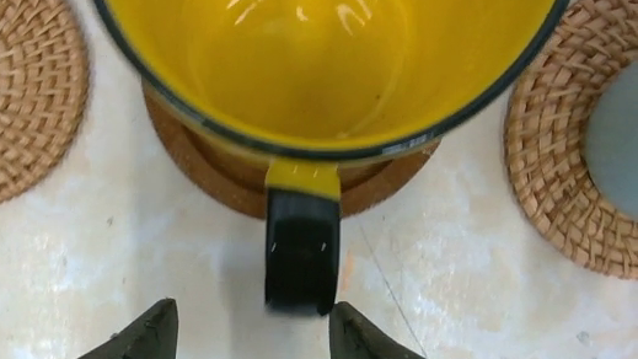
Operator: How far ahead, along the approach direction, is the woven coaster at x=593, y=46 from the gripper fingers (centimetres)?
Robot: 8.1 centimetres
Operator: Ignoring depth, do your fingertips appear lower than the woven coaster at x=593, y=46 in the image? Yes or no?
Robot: Yes
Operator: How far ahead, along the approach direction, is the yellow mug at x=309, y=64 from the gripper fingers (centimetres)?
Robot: 7.3 centimetres
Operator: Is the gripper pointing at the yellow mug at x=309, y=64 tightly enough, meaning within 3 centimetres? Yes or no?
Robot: No
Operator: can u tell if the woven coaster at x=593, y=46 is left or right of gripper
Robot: Right
